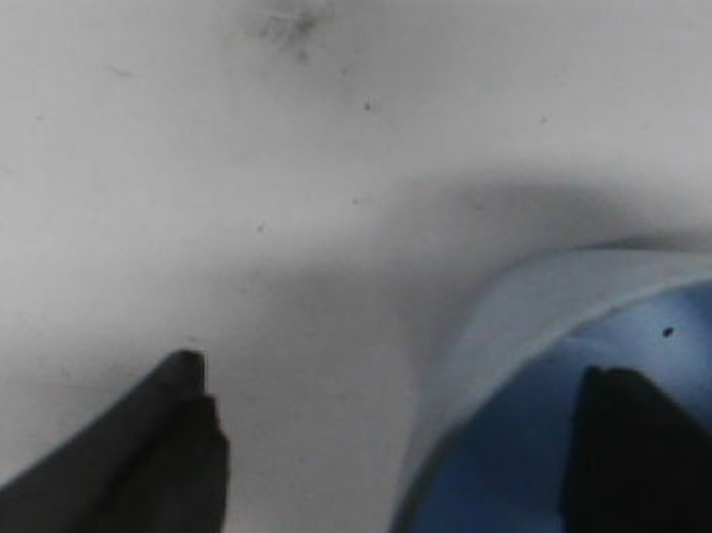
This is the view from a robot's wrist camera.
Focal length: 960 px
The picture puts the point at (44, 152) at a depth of 17.2 cm.
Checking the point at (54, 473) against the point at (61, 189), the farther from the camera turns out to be the point at (61, 189).
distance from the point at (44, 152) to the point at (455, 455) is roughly 9.1 cm
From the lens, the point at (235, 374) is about 17.6 cm away.
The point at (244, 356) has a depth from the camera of 17.6 cm.
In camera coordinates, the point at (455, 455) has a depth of 17.7 cm.
